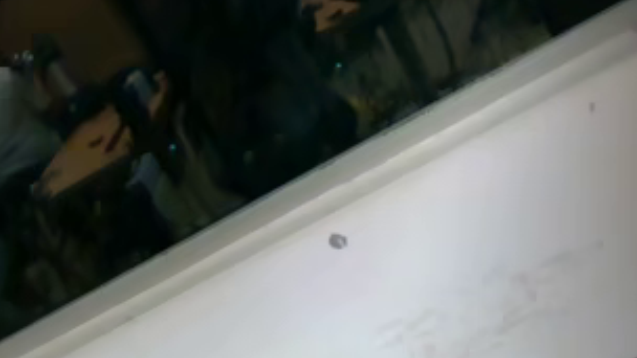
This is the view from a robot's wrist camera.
What's the z-distance of the spot at pixel 394,141 from the camera, in cm? No need to be exact. Format: JSON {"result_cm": 69}
In this picture, how far from the camera is the spot at pixel 239,216, in cm? No need to be exact. Format: JSON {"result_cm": 72}
What's the z-distance of the spot at pixel 206,275 from the camera, in cm? No need to be exact. Format: JSON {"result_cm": 71}
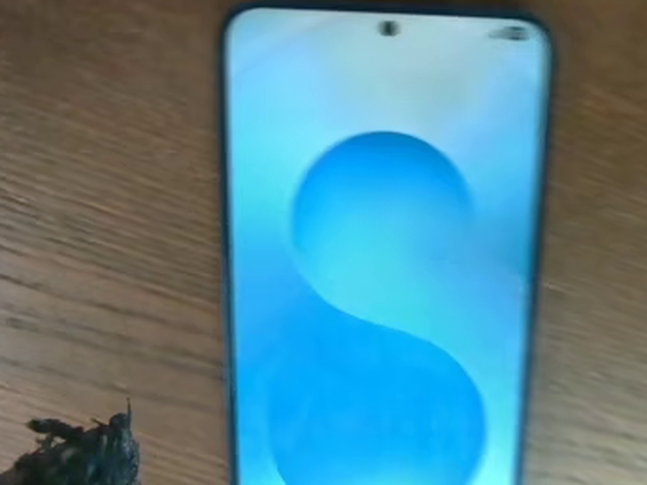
What's the z-distance of the spot at pixel 423,461 from the camera, in cm? No need to be exact. Format: JSON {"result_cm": 16}
In this picture, how far from the camera is the spot at pixel 555,423, in cm? No need to be exact. Format: JSON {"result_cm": 16}
What's the z-distance of the spot at pixel 432,240 from the camera, in cm? No need to be exact. Format: JSON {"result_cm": 15}
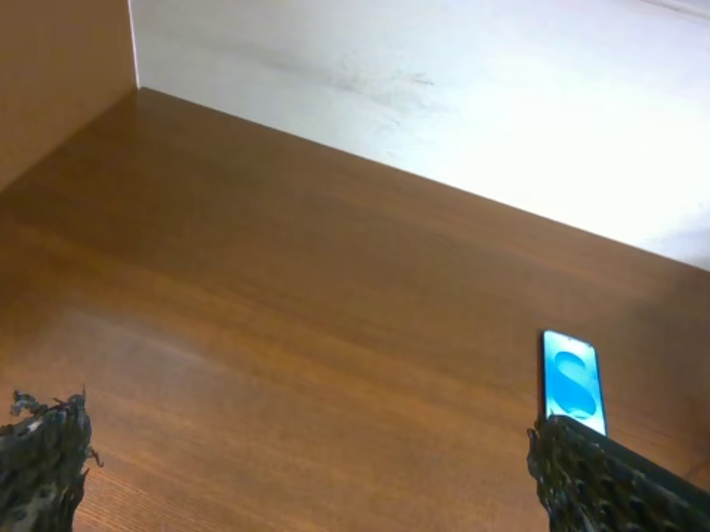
What's the z-distance of the spot at pixel 164,219 from the camera, in cm? No need to be exact. Format: JSON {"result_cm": 67}
In this picture, how far from the camera is the spot at pixel 635,448, in cm? No need to be exact. Format: JSON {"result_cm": 60}
What's the z-distance of the spot at pixel 129,250 from the camera, in cm? No need to be exact. Format: JSON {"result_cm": 62}
